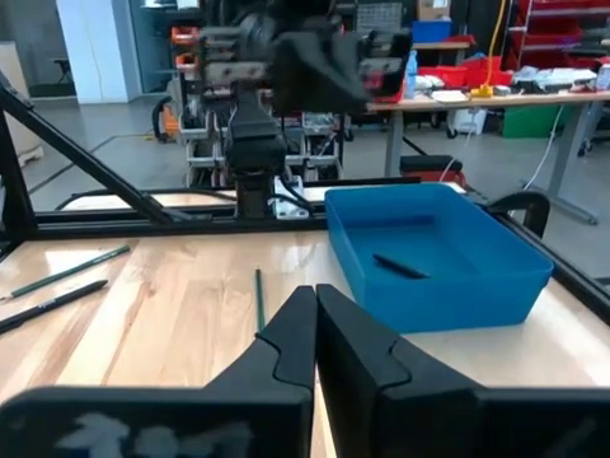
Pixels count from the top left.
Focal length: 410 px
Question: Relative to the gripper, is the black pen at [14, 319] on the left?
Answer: Yep

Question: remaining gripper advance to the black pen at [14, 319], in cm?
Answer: 27.9 centimeters

